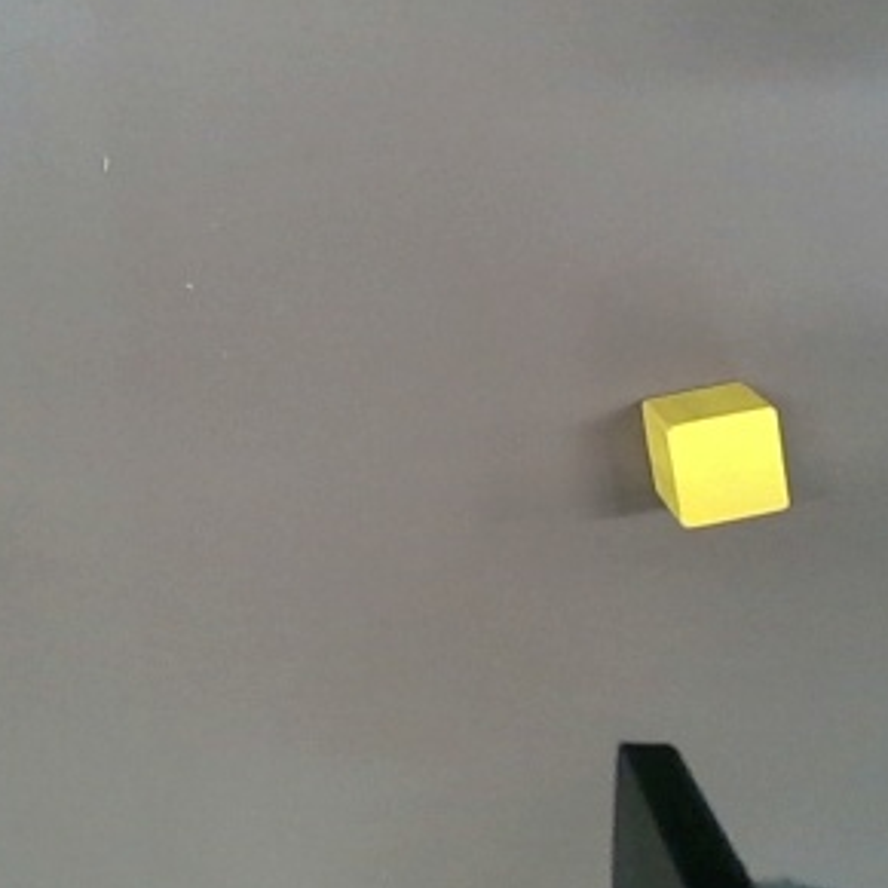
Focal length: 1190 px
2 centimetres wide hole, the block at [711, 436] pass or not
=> No
